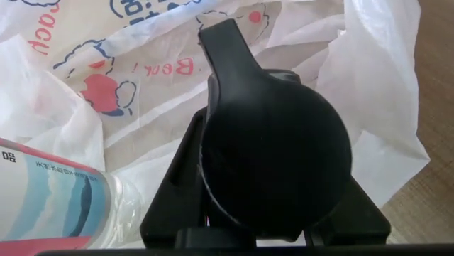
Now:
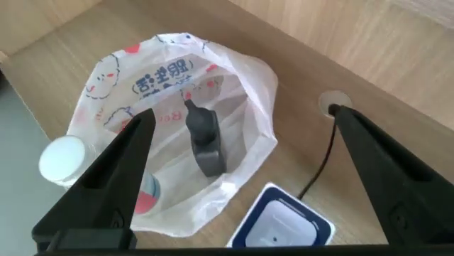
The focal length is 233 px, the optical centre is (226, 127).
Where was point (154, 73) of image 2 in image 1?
out of view
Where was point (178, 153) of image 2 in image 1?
[176, 134]
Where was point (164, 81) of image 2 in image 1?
[168, 0]
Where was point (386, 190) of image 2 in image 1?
on the gripper
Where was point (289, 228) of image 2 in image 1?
out of view
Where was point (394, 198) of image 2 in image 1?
on the gripper
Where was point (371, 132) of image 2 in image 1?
on the gripper
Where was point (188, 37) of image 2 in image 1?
out of view
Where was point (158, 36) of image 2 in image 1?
out of view
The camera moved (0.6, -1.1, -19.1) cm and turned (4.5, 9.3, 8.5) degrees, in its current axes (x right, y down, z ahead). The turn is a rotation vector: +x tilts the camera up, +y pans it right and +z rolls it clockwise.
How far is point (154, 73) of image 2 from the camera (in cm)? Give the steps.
Same point in image 1: out of view, so can't triangulate
Estimated depth ≈ 39.3 cm
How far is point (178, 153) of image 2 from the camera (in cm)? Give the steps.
Same point in image 1: (176, 134)
Lens distortion: small
Corrected for the turn = (176, 134) rotated by (-4.5, -9.3, -8.5) degrees = (137, 164)
Disparity in x = 137 − 178 = -41 px
Pixels from centre = 137 − 226 = -89 px
Depth = (focal length × move right − pixels from centre × move ahead) / disparity = (233 × 0.6 − (-89) × (-19.1)) / (-41) = (139.8 − 1699.9) / (-41) = -1560.1 / (-41) = 38.1 cm
